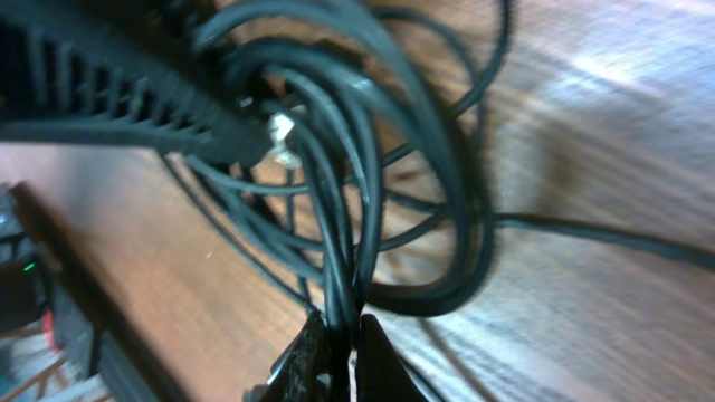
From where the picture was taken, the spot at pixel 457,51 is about 0.134 m away.
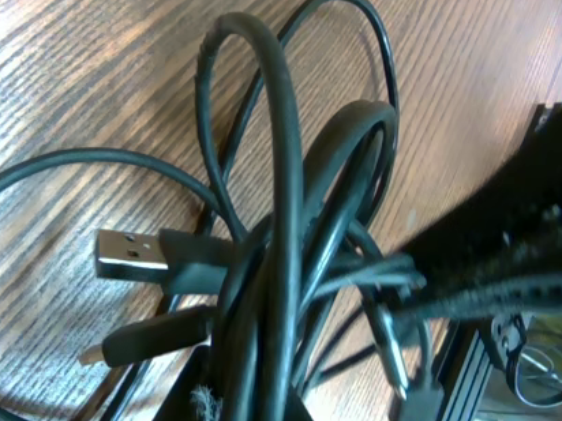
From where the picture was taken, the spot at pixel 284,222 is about 0.071 m away.
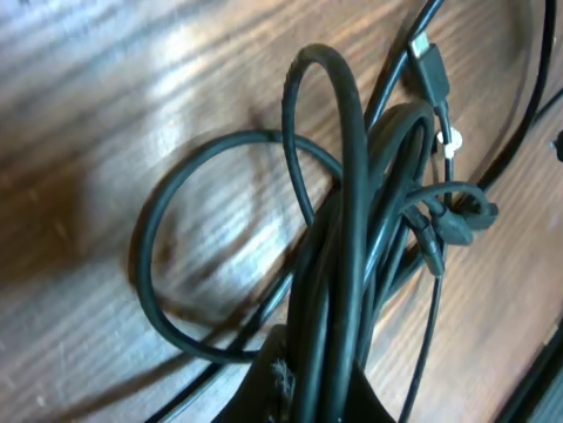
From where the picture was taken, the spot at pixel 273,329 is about 0.090 m away.
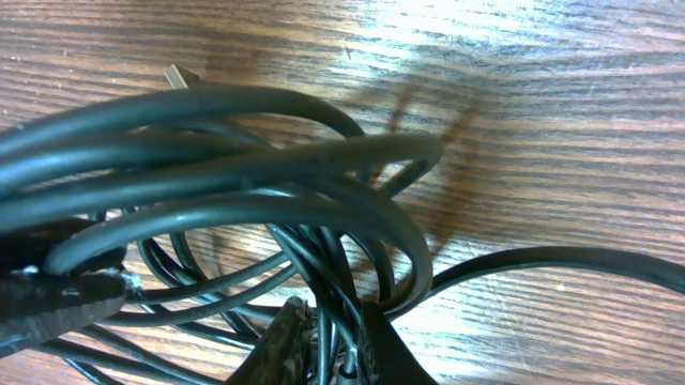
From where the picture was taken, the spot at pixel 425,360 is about 0.131 m away.
